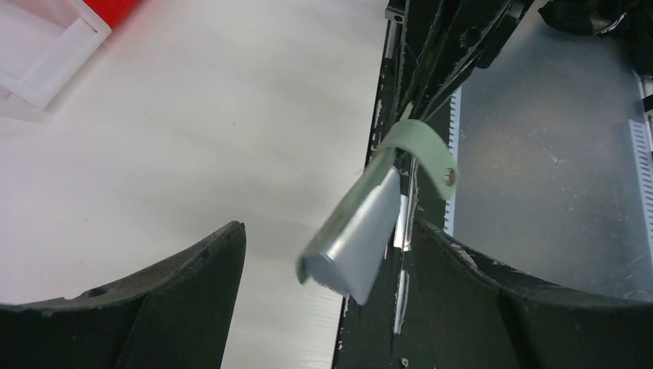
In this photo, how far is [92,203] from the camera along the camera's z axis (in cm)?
34.4

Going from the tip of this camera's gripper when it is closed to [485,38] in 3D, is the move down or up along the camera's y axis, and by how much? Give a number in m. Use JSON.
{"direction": "up", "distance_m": 0.103}

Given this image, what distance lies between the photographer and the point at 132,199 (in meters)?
0.355

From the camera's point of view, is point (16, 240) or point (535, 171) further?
point (535, 171)

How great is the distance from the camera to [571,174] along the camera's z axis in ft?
1.699

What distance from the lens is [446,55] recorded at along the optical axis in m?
0.172

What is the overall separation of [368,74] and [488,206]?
25.4cm

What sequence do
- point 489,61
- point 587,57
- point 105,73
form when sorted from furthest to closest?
point 587,57
point 105,73
point 489,61

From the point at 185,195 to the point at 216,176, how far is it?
0.040 m

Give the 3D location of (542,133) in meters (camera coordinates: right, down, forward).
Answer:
(0.339, -0.084, 0.532)

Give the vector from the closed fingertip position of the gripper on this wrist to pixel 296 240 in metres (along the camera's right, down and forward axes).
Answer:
(-0.040, 0.045, 0.235)

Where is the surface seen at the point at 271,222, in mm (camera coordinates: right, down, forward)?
(-70, 43, 383)

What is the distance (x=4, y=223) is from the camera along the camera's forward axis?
1.050 feet

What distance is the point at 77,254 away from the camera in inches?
12.84

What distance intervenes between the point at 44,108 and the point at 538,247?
634mm

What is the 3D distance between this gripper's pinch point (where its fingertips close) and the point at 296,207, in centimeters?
25.0

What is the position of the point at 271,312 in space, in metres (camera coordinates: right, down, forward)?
(-0.065, 0.135, 0.353)

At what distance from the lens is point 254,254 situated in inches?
14.45

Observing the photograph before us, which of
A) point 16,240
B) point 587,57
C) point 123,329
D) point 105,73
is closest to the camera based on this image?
point 123,329

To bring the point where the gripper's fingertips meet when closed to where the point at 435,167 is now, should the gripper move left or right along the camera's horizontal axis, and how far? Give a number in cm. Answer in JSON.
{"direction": "right", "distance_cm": 5.3}

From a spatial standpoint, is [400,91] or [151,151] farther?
[151,151]

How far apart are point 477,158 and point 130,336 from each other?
0.492m

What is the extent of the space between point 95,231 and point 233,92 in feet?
0.721

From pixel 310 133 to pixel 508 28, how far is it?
27.9 cm

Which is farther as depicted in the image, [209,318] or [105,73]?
[105,73]

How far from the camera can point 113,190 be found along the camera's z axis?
35.3 centimetres

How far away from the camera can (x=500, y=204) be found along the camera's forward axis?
46.7 centimetres
